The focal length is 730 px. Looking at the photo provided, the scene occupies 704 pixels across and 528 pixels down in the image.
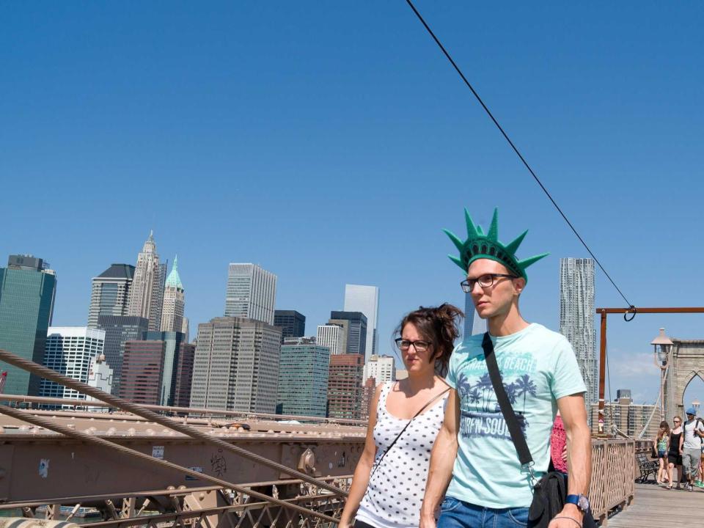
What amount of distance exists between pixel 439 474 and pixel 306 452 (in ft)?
29.1

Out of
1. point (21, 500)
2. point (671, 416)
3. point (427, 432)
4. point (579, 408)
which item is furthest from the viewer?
point (671, 416)

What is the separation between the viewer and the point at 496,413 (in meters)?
3.25

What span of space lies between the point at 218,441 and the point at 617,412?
82255 mm

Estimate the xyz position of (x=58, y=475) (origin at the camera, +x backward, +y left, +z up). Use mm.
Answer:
(-7781, 3132, -2256)

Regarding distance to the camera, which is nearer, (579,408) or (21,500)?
(579,408)

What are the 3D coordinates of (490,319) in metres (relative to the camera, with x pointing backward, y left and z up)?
(-3.48, -0.66, -0.26)

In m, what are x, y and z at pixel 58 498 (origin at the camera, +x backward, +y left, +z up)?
(-7.65, 3.08, -2.46)

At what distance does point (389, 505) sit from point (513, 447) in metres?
1.13

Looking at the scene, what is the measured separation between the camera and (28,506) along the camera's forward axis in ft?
24.3

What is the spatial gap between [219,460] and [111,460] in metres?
2.26

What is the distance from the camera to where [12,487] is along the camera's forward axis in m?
7.29

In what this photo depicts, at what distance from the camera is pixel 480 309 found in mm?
3443

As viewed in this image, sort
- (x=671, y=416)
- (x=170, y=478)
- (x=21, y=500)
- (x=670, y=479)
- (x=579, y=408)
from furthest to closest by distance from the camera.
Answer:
(x=671, y=416) > (x=670, y=479) > (x=170, y=478) > (x=21, y=500) > (x=579, y=408)

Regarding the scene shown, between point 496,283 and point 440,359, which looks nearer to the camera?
point 496,283

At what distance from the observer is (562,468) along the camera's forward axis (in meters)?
3.39

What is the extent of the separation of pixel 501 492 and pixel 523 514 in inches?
4.9

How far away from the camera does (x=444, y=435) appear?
3.67 metres

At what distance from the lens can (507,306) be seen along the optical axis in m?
3.46

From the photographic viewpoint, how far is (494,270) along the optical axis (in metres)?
3.52

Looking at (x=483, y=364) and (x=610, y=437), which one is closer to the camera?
(x=483, y=364)

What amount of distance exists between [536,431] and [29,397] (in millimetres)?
8967

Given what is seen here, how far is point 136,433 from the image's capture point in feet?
29.2
